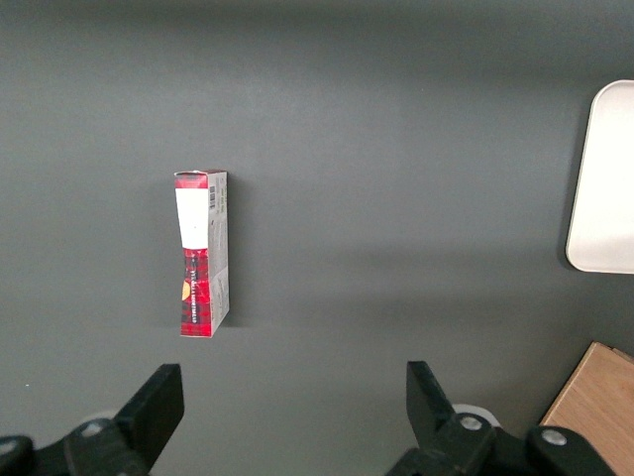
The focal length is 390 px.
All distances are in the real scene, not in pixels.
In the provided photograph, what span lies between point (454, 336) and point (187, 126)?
0.483 metres

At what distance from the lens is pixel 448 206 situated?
53.5 centimetres

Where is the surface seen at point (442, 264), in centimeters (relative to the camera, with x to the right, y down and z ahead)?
(17.6, 3.0, 55.1)

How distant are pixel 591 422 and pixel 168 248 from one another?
646mm

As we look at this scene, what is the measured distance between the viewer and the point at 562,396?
57.9 cm

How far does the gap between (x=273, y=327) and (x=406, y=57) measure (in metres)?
0.415

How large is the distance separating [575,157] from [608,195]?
75mm

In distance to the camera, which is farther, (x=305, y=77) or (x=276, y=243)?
(x=276, y=243)

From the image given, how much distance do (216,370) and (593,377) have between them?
553mm

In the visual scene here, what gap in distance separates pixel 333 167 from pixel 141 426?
1.471 feet

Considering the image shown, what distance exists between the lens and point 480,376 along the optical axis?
589 millimetres

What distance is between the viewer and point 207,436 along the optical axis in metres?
0.605

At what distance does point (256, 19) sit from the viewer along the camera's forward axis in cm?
48.5

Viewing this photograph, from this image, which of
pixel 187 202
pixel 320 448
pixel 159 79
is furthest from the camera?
pixel 320 448

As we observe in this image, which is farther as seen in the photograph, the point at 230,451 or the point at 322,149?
the point at 230,451

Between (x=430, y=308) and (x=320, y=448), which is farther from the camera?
(x=320, y=448)

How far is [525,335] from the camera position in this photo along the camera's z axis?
1.884ft

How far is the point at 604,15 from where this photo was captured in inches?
19.22

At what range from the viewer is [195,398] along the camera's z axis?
603mm

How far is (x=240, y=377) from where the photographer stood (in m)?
0.584

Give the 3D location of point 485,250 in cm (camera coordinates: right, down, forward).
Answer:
(23.8, 1.0, 54.8)

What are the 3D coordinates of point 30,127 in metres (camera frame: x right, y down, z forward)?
(-0.386, -0.154, 0.509)

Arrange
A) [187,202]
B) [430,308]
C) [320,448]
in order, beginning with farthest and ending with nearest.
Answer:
[320,448]
[430,308]
[187,202]
